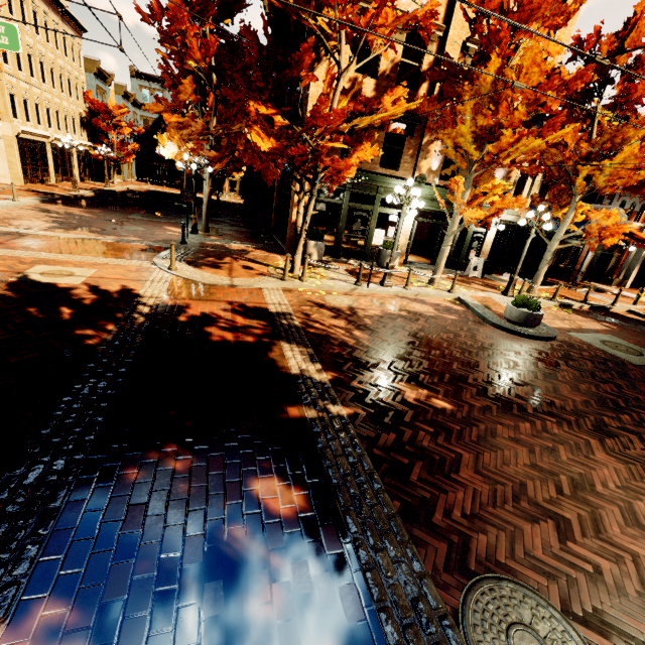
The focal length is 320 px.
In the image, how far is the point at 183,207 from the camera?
27.0 metres

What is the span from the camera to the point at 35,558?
98.7 inches

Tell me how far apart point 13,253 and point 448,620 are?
492 inches

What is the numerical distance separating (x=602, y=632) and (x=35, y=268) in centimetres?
1188

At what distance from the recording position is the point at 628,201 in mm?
20406

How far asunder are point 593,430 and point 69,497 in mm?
7335

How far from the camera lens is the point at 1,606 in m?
2.22

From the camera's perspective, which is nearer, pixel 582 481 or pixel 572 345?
pixel 582 481

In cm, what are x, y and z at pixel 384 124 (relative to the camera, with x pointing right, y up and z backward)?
(182, 583, -949)

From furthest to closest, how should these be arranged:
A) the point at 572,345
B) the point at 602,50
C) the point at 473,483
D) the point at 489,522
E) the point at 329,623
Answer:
1. the point at 602,50
2. the point at 572,345
3. the point at 473,483
4. the point at 489,522
5. the point at 329,623

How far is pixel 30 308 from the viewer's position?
247 inches

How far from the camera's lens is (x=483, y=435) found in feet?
15.9

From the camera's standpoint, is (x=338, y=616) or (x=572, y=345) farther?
(x=572, y=345)

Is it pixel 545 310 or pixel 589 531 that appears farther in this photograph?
pixel 545 310

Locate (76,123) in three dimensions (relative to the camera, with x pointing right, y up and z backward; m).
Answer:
(-23.36, 18.87, -30.58)

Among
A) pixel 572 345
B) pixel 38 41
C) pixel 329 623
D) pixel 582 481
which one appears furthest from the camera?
pixel 38 41

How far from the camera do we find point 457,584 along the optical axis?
2.83 m

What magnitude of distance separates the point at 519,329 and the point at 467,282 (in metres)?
6.05

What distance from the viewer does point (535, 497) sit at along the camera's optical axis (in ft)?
12.8

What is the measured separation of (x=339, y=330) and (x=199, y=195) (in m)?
40.9

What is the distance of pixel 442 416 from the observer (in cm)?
512

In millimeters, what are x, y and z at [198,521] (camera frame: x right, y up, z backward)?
(-1147, -1833, -2971)

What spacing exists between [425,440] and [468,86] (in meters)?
11.3
